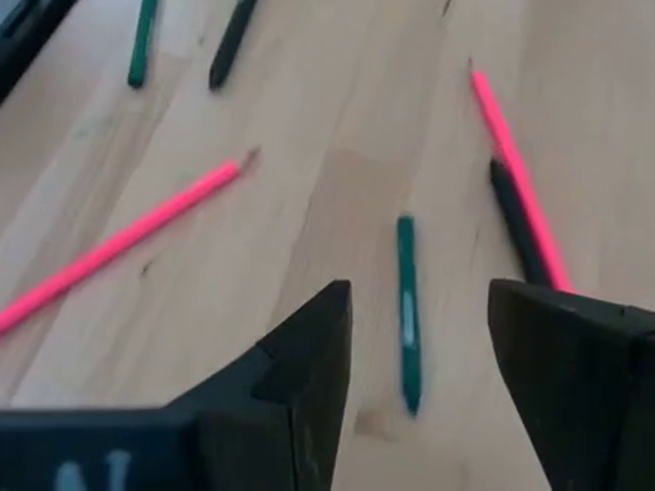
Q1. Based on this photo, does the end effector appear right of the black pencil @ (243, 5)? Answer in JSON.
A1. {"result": true}

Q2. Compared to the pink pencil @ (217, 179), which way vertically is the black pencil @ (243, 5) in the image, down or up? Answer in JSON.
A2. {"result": "up"}

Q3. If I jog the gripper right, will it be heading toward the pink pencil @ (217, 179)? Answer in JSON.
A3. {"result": false}

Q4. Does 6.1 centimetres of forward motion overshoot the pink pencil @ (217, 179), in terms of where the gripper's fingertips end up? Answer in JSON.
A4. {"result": false}

